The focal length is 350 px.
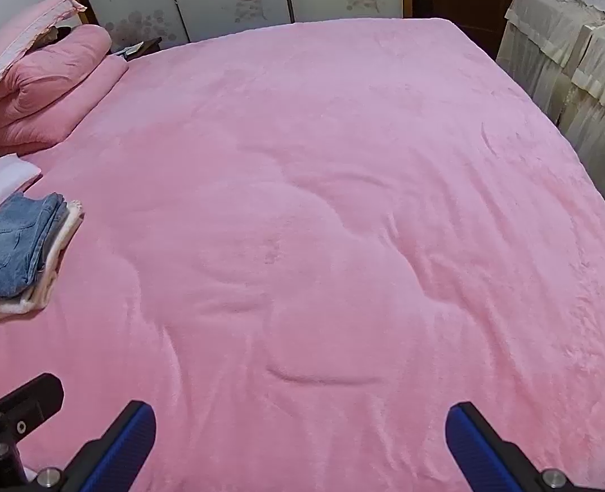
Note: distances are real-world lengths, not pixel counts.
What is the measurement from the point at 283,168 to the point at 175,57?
104.2 cm

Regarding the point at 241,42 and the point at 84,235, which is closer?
the point at 84,235

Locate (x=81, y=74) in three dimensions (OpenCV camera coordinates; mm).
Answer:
(-859, -729, 1055)

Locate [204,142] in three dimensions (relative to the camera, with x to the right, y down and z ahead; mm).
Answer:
(-228, -250, 779)

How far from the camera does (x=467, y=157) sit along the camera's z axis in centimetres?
62.3

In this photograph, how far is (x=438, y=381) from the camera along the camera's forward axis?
366 mm

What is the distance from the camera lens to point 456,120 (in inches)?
28.07

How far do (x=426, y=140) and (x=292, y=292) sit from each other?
44.1 cm

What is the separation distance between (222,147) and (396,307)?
0.534 meters

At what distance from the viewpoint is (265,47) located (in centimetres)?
114.8

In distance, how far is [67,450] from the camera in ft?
1.155

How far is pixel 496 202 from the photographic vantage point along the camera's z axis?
1.764 ft

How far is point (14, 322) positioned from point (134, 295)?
31.4 centimetres

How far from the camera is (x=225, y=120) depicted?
2.721ft

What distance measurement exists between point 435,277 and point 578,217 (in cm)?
34.4

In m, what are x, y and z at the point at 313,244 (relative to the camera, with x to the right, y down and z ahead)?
(0.016, -0.002, 0.520)

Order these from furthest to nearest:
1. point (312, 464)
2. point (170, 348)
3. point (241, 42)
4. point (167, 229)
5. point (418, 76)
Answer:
point (241, 42)
point (418, 76)
point (167, 229)
point (170, 348)
point (312, 464)

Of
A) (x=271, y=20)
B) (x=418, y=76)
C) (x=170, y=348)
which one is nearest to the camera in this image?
(x=170, y=348)

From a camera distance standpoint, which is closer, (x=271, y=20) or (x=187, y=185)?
(x=187, y=185)

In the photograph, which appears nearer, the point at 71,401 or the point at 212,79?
the point at 71,401

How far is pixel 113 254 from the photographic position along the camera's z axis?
58.7 centimetres

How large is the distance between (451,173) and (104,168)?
819mm

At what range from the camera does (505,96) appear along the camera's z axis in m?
0.777
